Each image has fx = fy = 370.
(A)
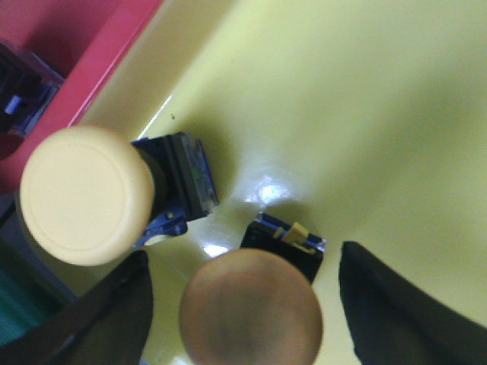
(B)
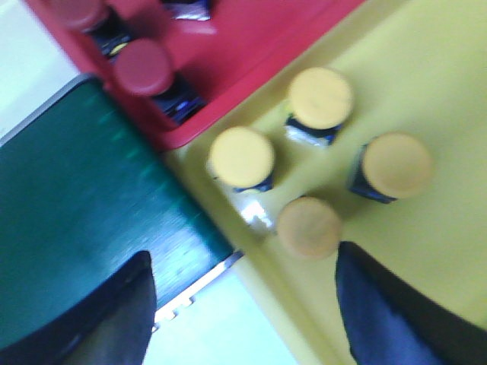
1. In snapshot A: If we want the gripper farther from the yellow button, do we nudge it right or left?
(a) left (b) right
b
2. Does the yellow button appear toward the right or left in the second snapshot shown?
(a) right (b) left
a
